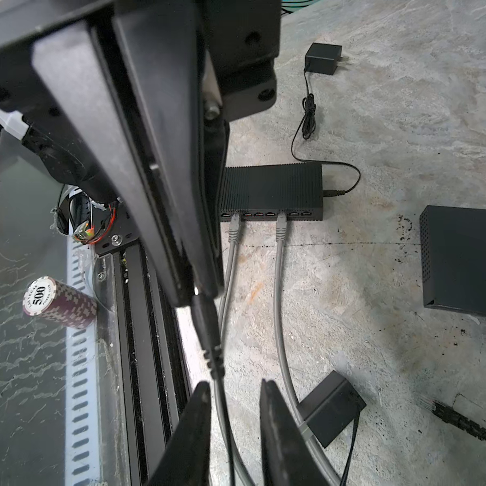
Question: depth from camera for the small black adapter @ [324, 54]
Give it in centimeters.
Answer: 43.3

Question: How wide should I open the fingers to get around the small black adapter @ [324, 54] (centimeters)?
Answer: 5.3

